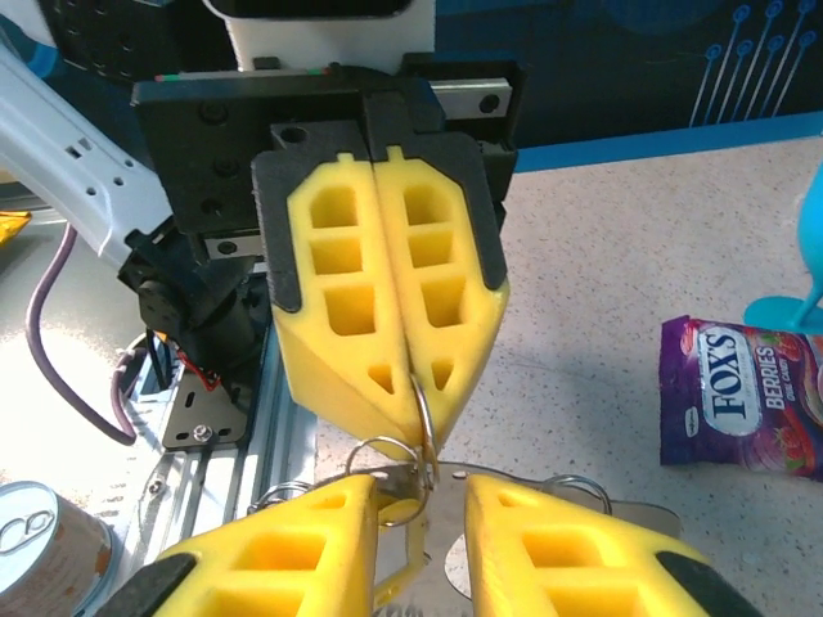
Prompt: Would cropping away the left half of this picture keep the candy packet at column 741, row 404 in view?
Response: yes

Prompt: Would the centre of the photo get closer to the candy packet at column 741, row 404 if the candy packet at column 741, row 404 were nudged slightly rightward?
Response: no

